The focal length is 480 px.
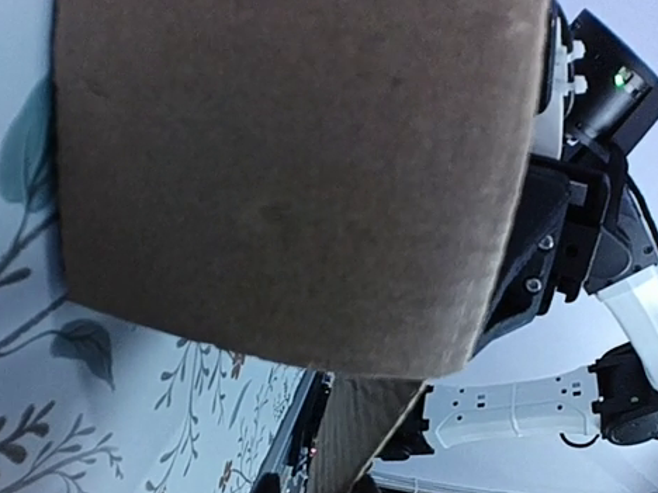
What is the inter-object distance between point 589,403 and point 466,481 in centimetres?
44.4

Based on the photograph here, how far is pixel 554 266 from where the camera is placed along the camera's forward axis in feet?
0.67

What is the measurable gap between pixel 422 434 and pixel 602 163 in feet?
1.18

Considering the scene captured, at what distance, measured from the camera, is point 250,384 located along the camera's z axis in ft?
0.75

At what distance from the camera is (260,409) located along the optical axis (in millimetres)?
268

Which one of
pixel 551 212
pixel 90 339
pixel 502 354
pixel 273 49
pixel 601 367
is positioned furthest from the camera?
pixel 502 354

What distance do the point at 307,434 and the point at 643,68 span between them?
1.519 feet

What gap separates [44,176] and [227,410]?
0.15 metres

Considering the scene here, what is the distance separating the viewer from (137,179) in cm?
6.0

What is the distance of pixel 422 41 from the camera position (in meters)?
0.05

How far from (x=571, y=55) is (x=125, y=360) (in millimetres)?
186

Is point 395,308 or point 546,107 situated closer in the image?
point 395,308

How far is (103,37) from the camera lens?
0.174 feet

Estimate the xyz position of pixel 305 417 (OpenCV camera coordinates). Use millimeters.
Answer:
(-24, 185, 496)

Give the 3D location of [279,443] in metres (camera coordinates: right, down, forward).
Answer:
(-0.043, 0.171, 0.390)

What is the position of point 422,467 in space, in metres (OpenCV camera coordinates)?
(0.170, 0.396, 0.789)

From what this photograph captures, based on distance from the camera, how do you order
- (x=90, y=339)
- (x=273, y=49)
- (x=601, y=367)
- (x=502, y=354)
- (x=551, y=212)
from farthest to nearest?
1. (x=502, y=354)
2. (x=601, y=367)
3. (x=551, y=212)
4. (x=90, y=339)
5. (x=273, y=49)

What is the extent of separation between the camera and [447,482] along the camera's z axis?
2.553ft

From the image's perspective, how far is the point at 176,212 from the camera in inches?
2.39

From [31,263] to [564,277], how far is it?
0.21 m

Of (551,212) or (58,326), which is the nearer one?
(58,326)

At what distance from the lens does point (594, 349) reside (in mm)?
697

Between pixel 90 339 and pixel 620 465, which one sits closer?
pixel 90 339
